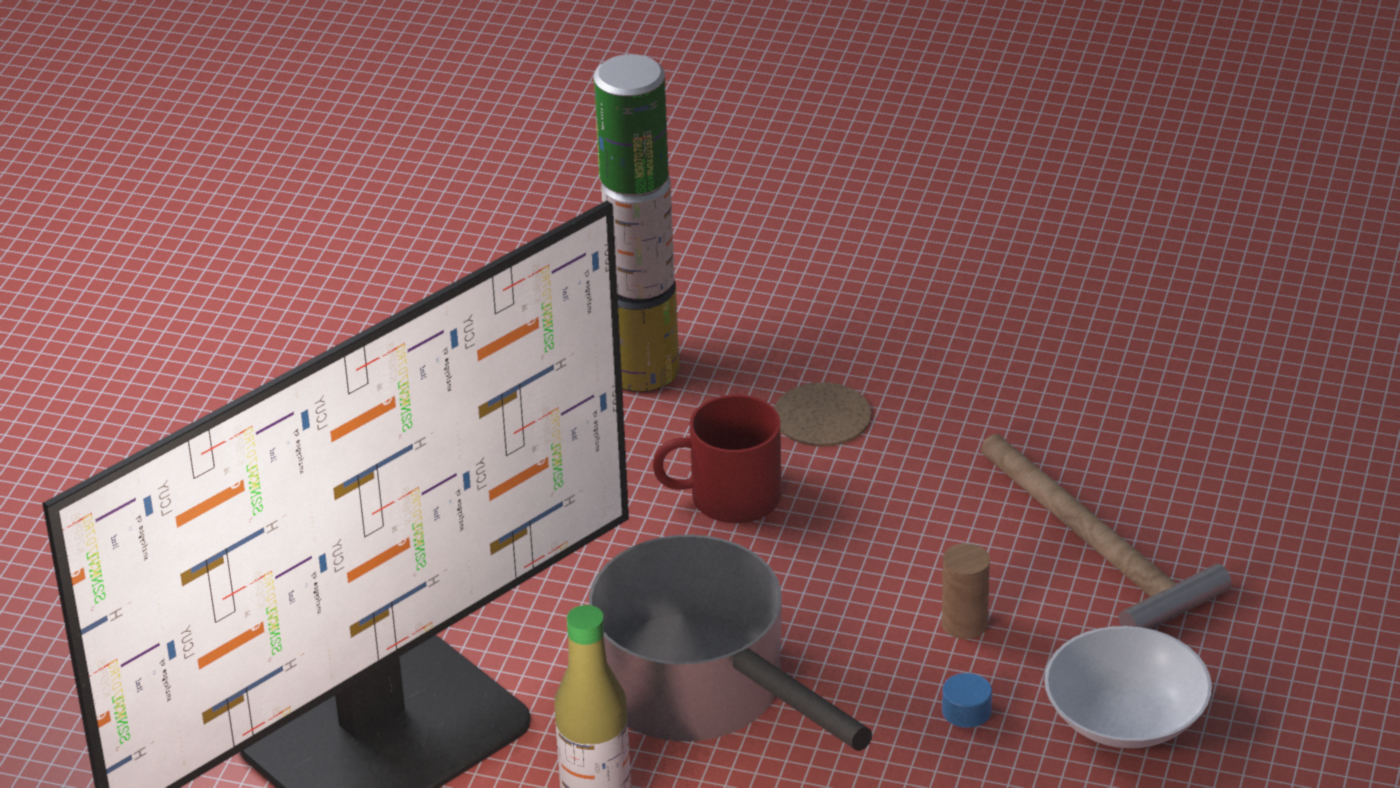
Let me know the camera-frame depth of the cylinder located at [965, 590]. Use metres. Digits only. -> 3.22
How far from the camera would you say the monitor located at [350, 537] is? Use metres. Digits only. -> 3.02
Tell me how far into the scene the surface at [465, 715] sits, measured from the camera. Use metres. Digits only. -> 3.18
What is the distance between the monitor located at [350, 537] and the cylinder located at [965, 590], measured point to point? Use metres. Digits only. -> 0.57
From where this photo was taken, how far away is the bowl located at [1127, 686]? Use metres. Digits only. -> 3.20
